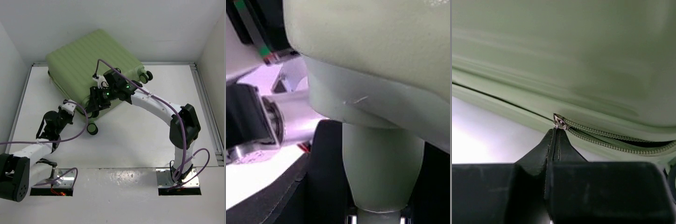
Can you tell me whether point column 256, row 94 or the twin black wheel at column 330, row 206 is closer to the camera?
The twin black wheel at column 330, row 206.
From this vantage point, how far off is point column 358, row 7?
74mm.
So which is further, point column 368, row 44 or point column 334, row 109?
Point column 334, row 109.
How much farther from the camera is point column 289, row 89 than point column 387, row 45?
471mm.
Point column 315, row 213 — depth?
116mm.
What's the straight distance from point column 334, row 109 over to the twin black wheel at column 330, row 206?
33mm.
